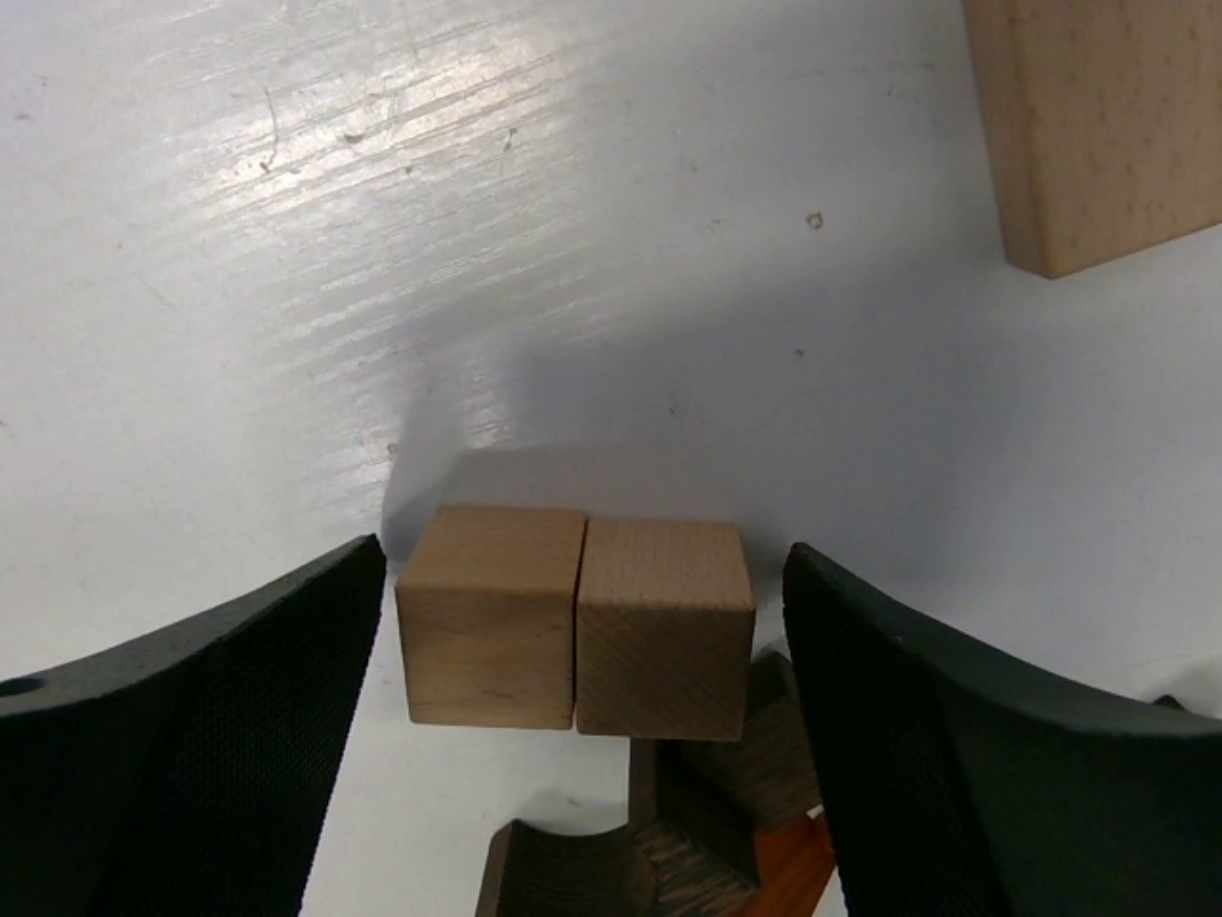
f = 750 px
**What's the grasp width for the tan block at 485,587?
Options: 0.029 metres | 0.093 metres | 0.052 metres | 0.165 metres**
0.029 metres

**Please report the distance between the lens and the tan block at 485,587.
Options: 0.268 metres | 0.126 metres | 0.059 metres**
0.126 metres

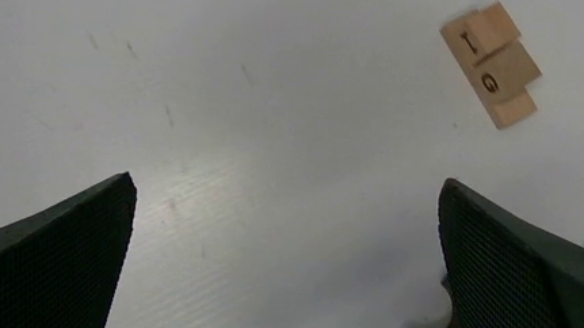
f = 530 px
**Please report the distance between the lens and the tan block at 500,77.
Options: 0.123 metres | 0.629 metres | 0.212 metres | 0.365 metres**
0.365 metres

